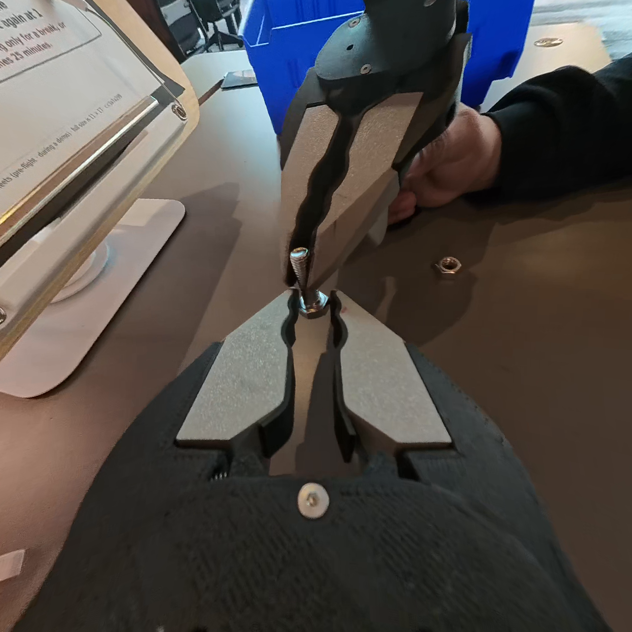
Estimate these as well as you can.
What's the z-distance of the spot at (140, 184) from the camera?

Estimated at 0.184 m.

i need the depth for the spot at (320, 120)

About 0.143 m.

For the log: distance between the spot at (343, 417) and the spot at (585, 610)?

About 0.049 m apart.

I'm wondering how far the spot at (601, 208) is from the spot at (140, 184).

Straight line: 0.360 m.

please estimate depth for the spot at (470, 301)

0.191 m or so.

What is the distance between the camera and the spot at (557, 134)?

Looks like 0.194 m.

Which sits closer to the camera, the spot at (585, 610) or the spot at (343, 417), in this frame?

The nearer one is the spot at (585, 610).

